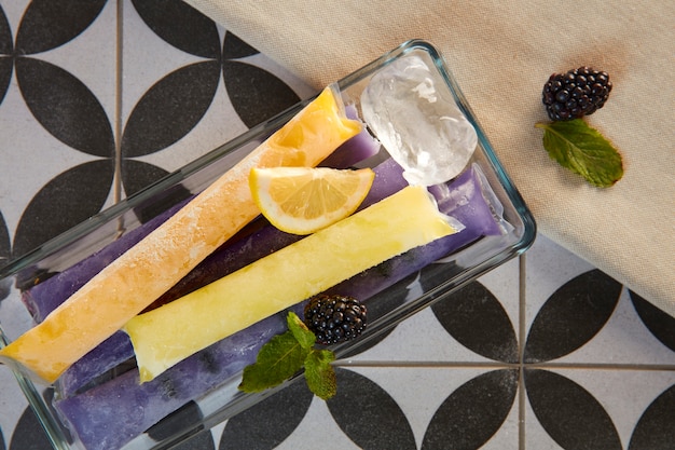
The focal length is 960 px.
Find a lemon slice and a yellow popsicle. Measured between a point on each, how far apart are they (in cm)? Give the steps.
Lemon slice: pixel (308, 195), depth ~ 38.5 cm
Yellow popsicle: pixel (285, 277), depth ~ 38.9 cm
Difference in the image plane ~ 3.4 cm
Depth difference = 38.9 - 38.5 = 0.4 cm
Distance = sqrt(difference in the image plane**2 + depth difference**2) = sqrt(3.4**2 + 0.4**2) = 3.4 cm
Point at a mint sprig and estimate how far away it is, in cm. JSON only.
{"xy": [292, 362], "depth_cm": 39.3}
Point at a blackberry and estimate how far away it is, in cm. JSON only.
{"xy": [576, 93], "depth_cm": 41.6}
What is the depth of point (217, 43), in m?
0.463
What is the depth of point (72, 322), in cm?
38.4
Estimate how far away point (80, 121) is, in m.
0.460
